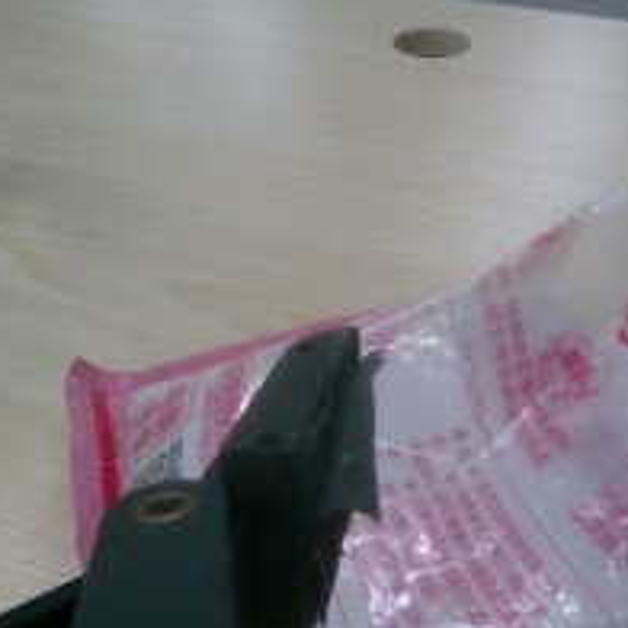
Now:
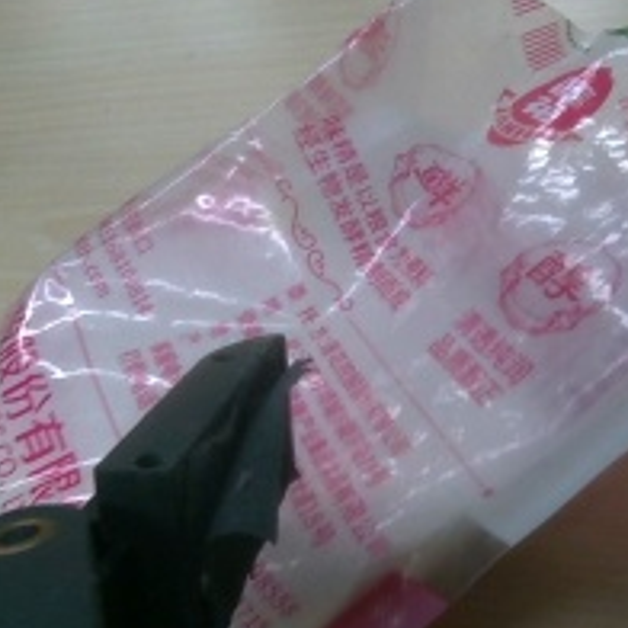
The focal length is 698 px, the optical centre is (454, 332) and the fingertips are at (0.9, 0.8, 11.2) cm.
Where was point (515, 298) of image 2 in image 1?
out of view
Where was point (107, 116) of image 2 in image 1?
[226, 192]
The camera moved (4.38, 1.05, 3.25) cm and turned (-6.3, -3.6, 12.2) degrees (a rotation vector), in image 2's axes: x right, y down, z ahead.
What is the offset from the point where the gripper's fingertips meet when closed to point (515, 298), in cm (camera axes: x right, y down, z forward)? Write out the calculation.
Same point in image 1: out of view, so can't triangulate
Depth ≈ 11.6 cm
Right of the camera = (x − centre x) × depth / focal length = (515 − 454) × 11.6 / 698 = 1.0 cm
Down from the camera = (y − centre y) × depth / focal length = (298 − 332) × 11.6 / 698 = -0.6 cm
From the fingertips = (right, down, depth) − fingertips = (1.0, -0.6, 11.6) − (0.9, 0.8, 11.2) = (0.1, -1.4, 0.4) cm
Between the fingers? maybe
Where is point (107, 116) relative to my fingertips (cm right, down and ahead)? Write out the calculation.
Same point in image 1: (226, 192)
Lens distortion: small
With the camera's turn undone = (226, 192) rotated by (6.3, 3.6, -12.2) degrees = (236, 162)
Shift in x = 236 − 107 = 129 px
Pixels from centre = 236 − 454 = -218 px
Depth = (focal length × move right − pixels from centre × move ahead) / shift = (698 × 4.38 − (-218) × 3.25) / 129 = (3057.24 − (-708.5)) / 129 = 3765.74 / 129 = 29.2 cm
Right of the camera ≈ -14.7 cm
Down from the camera ≈ -9.1 cm
From the fingertips = (right, down, depth) − fingertips = (-14.7, -9.1, 29.2) − (0.9, 0.8, 11.2) = (-15.6, -9.9, 18.0) cm
Between the fingers? no
